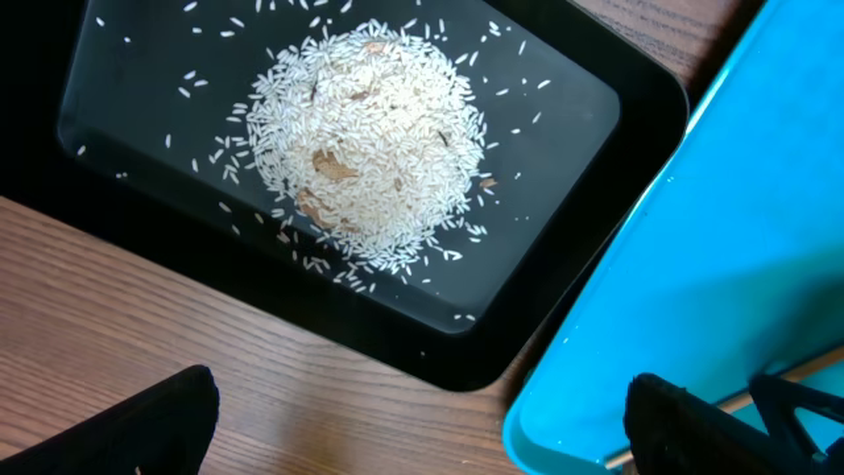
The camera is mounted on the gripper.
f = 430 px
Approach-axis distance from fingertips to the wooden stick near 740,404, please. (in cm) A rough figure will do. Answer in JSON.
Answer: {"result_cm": 14}
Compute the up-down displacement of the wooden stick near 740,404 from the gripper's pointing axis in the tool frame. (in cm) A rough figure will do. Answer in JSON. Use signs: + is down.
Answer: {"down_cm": 16}
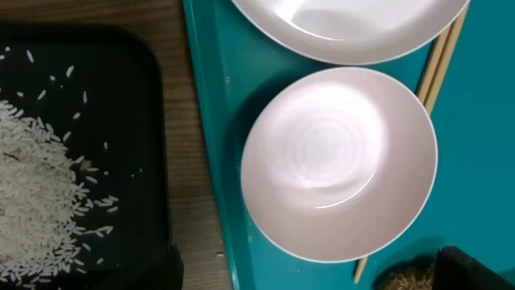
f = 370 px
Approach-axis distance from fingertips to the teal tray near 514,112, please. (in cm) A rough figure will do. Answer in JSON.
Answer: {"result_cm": 20}
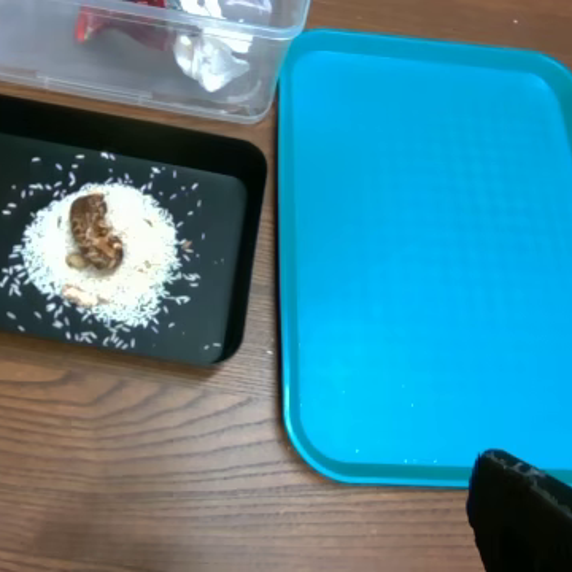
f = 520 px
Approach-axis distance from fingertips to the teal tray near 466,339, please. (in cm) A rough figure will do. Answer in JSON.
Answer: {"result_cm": 28}
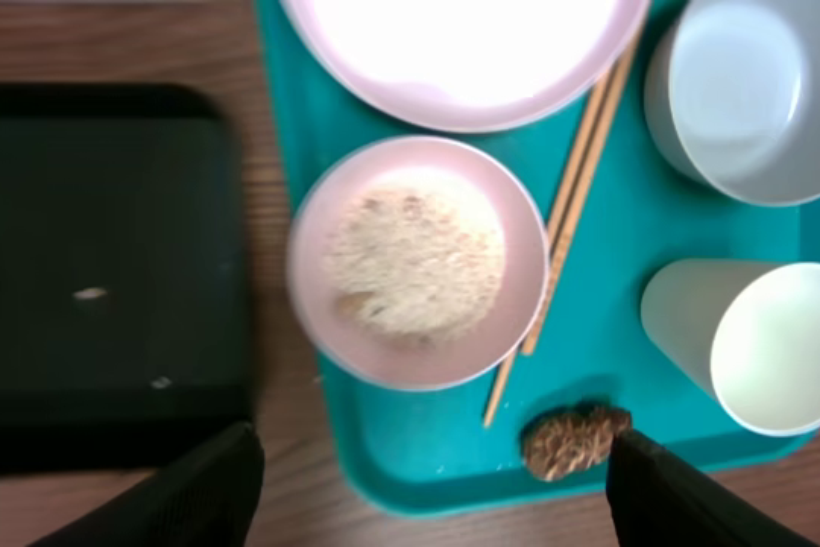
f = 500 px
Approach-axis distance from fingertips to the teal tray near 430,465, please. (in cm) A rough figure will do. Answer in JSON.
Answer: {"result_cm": 15}
